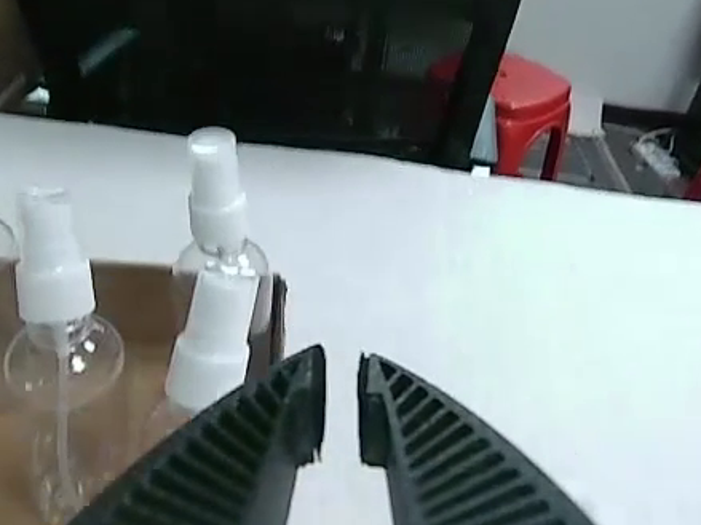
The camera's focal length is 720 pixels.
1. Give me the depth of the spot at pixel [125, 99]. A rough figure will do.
As far as I can tell, the spot at pixel [125, 99] is 0.7 m from the camera.
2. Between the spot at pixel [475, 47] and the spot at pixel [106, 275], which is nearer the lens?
Comparing the spot at pixel [106, 275] and the spot at pixel [475, 47], the smaller distance from the camera belongs to the spot at pixel [106, 275].
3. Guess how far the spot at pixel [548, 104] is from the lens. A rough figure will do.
The spot at pixel [548, 104] has a depth from the camera of 1.4 m.
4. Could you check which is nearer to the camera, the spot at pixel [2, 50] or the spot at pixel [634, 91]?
Measured from the camera, the closer of the spot at pixel [2, 50] and the spot at pixel [634, 91] is the spot at pixel [2, 50].
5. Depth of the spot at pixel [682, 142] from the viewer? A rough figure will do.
The spot at pixel [682, 142] sits 2.1 m from the camera.
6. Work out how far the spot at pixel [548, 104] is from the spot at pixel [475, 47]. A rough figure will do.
The direct distance between the spot at pixel [548, 104] and the spot at pixel [475, 47] works out to 0.9 m.
